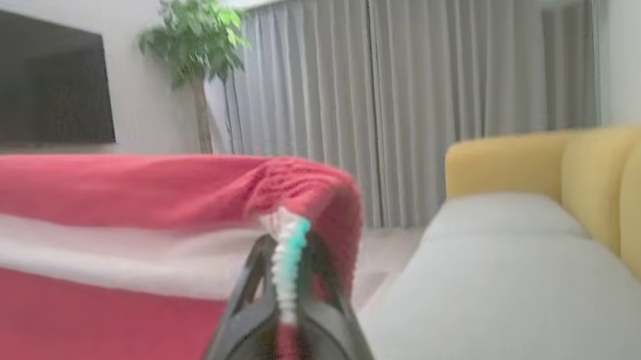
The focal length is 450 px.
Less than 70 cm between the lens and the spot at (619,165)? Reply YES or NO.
NO

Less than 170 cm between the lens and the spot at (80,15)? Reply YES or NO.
NO

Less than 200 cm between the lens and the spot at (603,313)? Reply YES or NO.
YES

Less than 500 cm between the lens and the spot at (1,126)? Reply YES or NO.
YES

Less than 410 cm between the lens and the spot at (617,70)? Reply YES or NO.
YES

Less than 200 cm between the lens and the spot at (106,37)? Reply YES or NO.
NO

